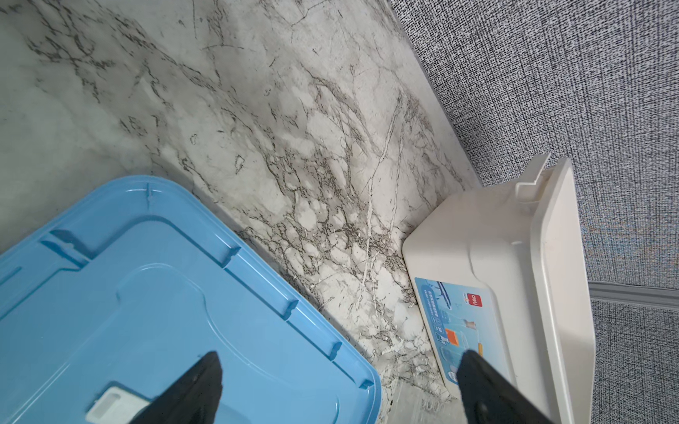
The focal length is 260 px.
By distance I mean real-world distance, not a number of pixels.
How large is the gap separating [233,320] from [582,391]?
1.605ft

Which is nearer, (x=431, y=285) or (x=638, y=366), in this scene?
(x=431, y=285)

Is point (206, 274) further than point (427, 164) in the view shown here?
No

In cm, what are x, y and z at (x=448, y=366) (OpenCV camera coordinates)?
(16.6, 22.0, 38.9)

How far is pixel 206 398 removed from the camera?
0.079 metres

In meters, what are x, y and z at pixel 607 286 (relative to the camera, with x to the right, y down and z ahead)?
(0.770, 0.200, 0.737)

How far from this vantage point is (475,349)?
0.335 metres

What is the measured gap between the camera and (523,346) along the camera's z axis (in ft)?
0.917

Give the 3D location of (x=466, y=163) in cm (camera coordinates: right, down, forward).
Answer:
(26.6, -9.3, 54.5)

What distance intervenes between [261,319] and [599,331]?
957 mm

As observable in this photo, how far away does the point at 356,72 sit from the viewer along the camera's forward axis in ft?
1.111

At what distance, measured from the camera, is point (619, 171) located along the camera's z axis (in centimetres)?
49.8

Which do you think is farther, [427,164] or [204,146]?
[427,164]

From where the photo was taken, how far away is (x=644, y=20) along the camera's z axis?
34.2 cm

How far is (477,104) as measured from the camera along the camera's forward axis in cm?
50.9

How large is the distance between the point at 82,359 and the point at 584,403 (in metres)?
0.561

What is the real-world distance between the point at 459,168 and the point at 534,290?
1.037ft

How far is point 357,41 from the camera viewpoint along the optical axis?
0.344 m

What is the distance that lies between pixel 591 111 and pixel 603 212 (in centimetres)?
26.3

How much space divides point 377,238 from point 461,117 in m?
0.353

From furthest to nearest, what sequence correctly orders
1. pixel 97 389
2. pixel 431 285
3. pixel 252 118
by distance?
pixel 431 285 → pixel 252 118 → pixel 97 389

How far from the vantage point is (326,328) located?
266mm

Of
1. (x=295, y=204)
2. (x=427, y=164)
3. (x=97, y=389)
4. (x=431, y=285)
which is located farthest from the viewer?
(x=427, y=164)
